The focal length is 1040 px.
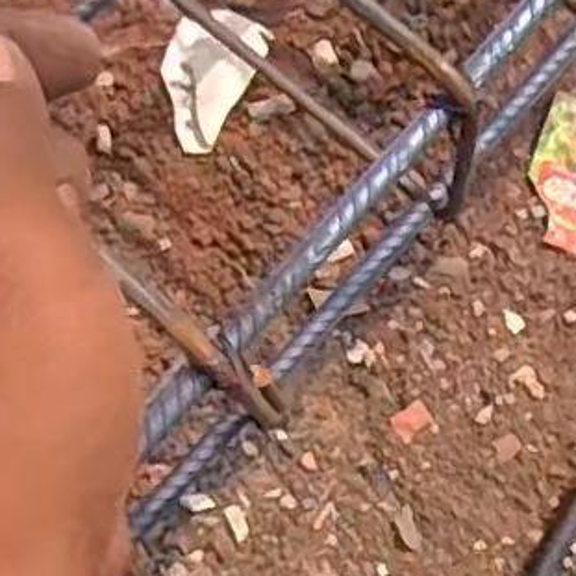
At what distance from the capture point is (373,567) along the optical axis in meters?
0.546

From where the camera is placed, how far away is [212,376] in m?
0.320

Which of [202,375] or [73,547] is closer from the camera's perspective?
[73,547]

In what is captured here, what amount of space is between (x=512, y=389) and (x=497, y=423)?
0.070 feet

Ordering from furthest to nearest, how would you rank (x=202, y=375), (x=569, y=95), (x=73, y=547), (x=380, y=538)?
(x=569, y=95) → (x=380, y=538) → (x=202, y=375) → (x=73, y=547)

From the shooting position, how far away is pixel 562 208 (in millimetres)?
603

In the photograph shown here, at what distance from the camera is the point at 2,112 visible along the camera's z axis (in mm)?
202

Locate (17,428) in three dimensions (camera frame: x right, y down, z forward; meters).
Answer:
(-0.043, 0.023, 0.167)

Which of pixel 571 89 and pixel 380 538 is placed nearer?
pixel 380 538

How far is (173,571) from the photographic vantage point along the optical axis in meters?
0.546

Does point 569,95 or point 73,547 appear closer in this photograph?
point 73,547

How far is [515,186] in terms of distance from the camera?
1.987 feet

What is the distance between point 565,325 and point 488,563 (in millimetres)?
143

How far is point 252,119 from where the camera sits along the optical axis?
618mm

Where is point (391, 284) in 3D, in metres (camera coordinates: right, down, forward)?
(0.059, -0.002, 0.585)

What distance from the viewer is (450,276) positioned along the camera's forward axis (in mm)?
590

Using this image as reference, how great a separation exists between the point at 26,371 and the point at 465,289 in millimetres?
445

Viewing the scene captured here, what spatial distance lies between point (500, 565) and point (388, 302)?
0.158 metres

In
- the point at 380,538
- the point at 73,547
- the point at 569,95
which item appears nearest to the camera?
the point at 73,547

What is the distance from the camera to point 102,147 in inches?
24.53

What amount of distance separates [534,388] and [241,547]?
0.605 ft

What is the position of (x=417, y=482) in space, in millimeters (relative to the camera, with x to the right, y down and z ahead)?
(71, 106, 558)

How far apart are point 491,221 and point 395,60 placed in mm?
112
